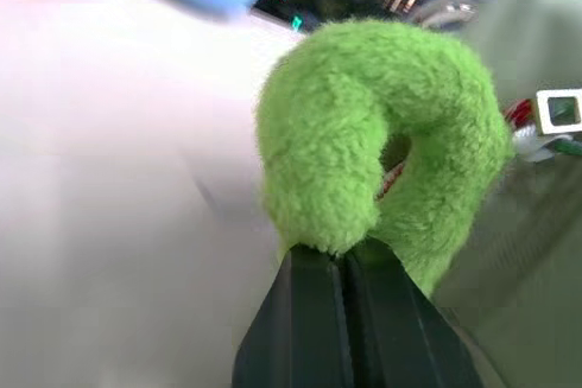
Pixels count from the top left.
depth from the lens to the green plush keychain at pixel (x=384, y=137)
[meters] That's 0.084 meters.
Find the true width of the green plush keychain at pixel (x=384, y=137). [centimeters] About 4.8 centimeters, judging by the image.
